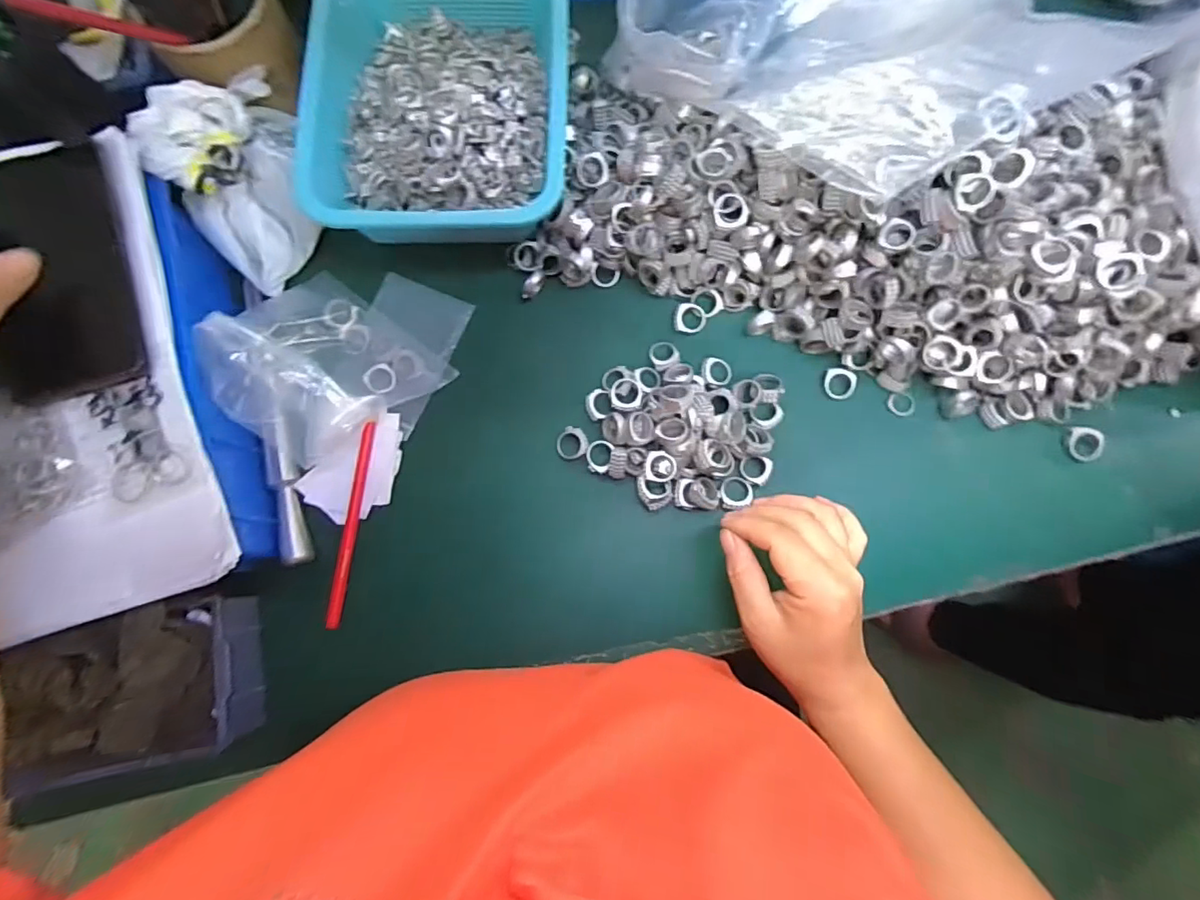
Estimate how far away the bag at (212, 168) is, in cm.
39.8
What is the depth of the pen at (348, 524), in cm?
39.7
